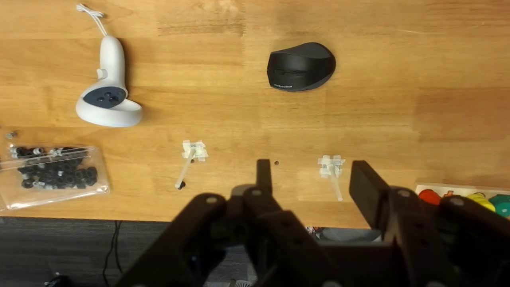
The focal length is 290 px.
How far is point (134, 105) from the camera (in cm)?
50.5
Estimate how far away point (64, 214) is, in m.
0.651
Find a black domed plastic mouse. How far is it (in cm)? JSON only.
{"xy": [301, 65], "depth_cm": 43.1}
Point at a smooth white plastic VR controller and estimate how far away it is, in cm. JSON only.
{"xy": [122, 116], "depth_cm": 44.8}
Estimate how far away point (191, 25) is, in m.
0.452
